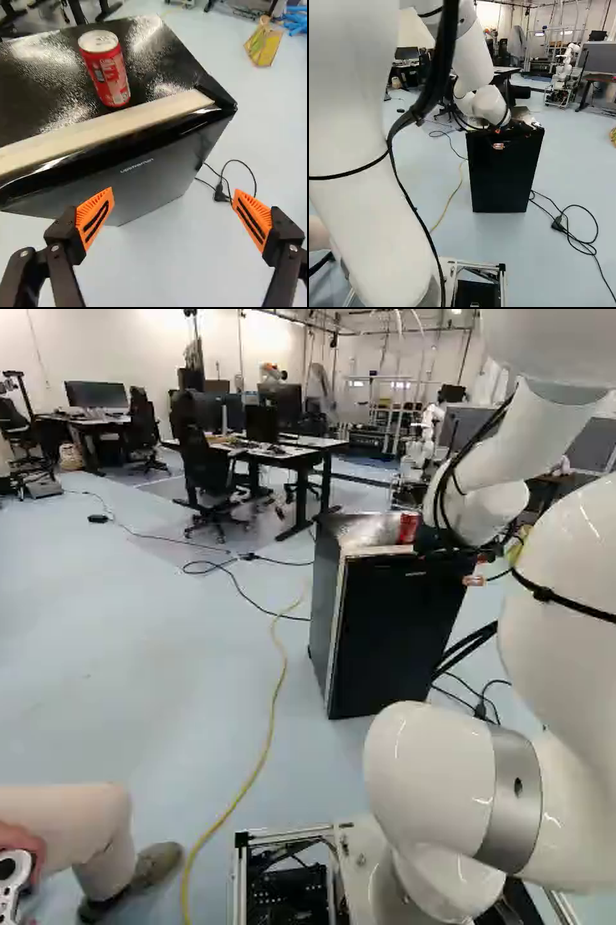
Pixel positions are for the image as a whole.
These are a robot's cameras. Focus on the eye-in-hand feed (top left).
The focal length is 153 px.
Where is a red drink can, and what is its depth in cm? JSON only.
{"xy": [109, 73], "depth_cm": 23.3}
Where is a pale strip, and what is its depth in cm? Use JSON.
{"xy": [96, 134], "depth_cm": 27.1}
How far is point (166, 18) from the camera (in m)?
2.063
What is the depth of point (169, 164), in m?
0.411
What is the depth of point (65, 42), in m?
0.376
